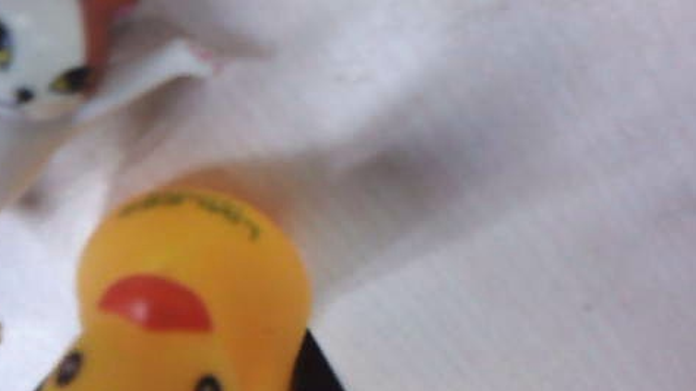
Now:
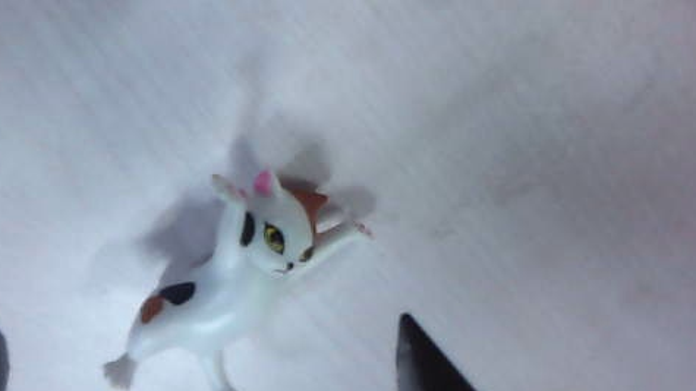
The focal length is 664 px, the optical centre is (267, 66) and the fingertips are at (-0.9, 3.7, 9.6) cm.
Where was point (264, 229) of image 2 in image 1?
out of view
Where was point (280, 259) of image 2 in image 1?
[1, 81]
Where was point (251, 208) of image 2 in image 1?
out of view
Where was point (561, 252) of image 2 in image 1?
[557, 127]
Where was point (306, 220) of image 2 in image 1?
[78, 19]
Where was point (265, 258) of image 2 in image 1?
out of view
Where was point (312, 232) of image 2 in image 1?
[89, 42]
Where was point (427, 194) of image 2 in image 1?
[327, 3]
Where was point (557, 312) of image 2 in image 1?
[540, 230]
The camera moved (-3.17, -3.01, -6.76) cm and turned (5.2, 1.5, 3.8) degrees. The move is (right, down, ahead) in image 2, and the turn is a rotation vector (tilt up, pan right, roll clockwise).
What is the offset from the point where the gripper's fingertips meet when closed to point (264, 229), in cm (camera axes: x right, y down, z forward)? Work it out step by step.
In image 1: out of view, so can't triangulate
Depth by eye ≈ 13.6 cm
Right of the camera = (x − centre x) × depth ÷ focal length = (264 − 267) × 13.6 ÷ 664 = -0.1 cm
Down from the camera = (y − centre y) × depth ÷ focal length = (229 − 66) × 13.6 ÷ 664 = 3.3 cm
From the fingertips = (right, down, depth) − fingertips = (-0.1, 3.3, 13.6) − (-0.9, 3.7, 9.6) = (0.8, -0.4, 4.0) cm
Between the fingers? no
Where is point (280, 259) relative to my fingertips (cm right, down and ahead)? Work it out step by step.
In image 1: (1, 81)
Lens distortion: small
Without the rotation = (1, 81) rotated by (-5.2, -1.5, -3.8) degrees = (-18, 161)
Shift in x = -18 − 280 = -298 px
Pixels from centre = -18 − 267 = -285 px
Depth = (focal length × move right − pixels from centre × move ahead) ÷ shift = (664 × (-3.17) − (-285) × (-6.76)) ÷ (-298) = (-2104.88 − 1926.6) ÷ (-298) = -4031.48 ÷ (-298) = 13.5 cm
Right of the camera = (x − centre x) × depth ÷ focal length = (280 − 267) × 13.5 ÷ 664 = 0.3 cm
Down from the camera = (y − centre y) × depth ÷ focal length = (259 − 66) × 13.5 ÷ 664 = 3.9 cm
From the fingertips = (right, down, depth) − fingertips = (0.3, 3.9, 13.5) − (-0.9, 3.7, 9.6) = (1.2, 0.2, 3.9) cm
Between the fingers? no
